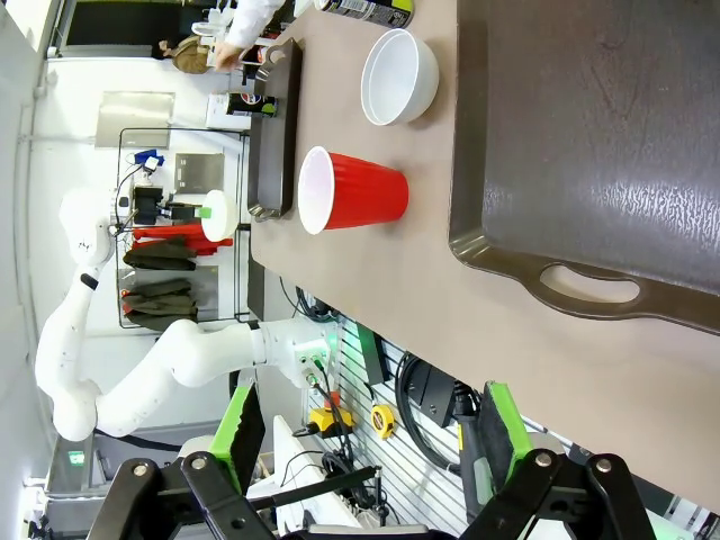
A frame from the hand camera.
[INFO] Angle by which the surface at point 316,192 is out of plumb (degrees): 84
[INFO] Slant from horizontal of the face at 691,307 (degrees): 57
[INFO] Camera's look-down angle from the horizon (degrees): 29
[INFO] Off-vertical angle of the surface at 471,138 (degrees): 25
